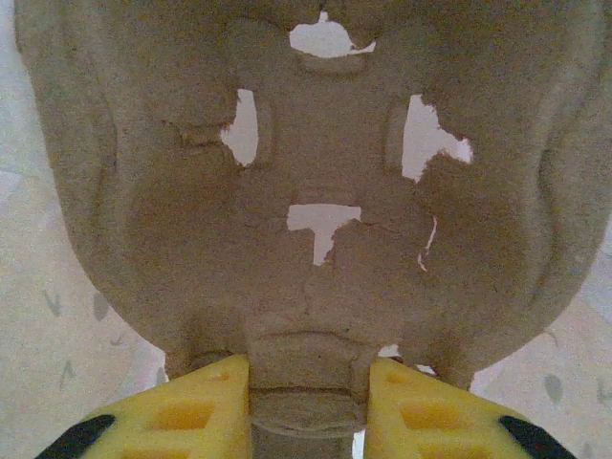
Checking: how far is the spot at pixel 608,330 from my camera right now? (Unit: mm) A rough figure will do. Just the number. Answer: 182
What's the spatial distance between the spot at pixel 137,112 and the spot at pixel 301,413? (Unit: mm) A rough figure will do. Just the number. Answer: 72
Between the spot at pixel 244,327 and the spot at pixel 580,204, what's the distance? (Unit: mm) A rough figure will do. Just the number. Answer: 72
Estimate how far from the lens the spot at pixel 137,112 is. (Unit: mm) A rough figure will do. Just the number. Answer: 68
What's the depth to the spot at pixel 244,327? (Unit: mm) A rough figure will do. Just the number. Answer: 86
